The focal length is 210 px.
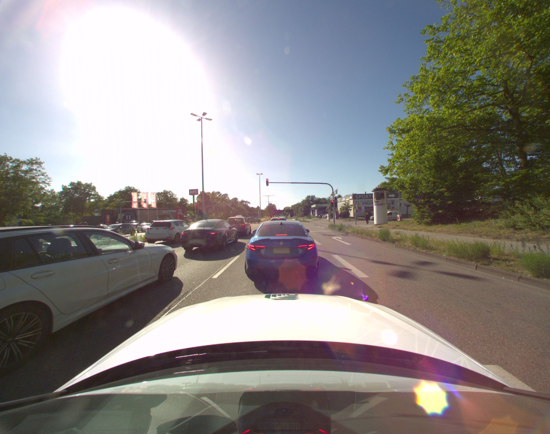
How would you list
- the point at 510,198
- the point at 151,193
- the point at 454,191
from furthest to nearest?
the point at 151,193
the point at 454,191
the point at 510,198

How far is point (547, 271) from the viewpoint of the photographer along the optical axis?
4449mm

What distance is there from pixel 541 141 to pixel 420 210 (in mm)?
6691

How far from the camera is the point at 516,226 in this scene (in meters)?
9.47

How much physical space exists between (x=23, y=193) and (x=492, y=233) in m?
37.4

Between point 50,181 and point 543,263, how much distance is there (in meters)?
36.6

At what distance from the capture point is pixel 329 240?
41.9 ft

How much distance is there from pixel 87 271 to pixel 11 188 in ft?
105

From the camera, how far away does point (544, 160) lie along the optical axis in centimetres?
1059

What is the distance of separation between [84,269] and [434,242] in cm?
1125

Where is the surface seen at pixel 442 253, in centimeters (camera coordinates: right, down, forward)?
(570, 132, 718)

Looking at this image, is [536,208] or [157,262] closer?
[157,262]

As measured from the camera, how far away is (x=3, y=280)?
208 centimetres

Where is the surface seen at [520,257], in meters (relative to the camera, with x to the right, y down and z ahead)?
(5.52, 0.94, 4.70)

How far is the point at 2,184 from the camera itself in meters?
20.2

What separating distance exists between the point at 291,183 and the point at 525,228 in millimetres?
18789

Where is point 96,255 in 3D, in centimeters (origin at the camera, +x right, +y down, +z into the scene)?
(-287, 62, 325)

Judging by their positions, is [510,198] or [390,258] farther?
[510,198]

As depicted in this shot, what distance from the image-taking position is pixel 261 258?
463 cm

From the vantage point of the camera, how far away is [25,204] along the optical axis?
811 inches

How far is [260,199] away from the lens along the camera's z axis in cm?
6175

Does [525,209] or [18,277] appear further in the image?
[525,209]

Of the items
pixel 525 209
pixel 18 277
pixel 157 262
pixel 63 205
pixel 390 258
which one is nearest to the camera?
pixel 18 277
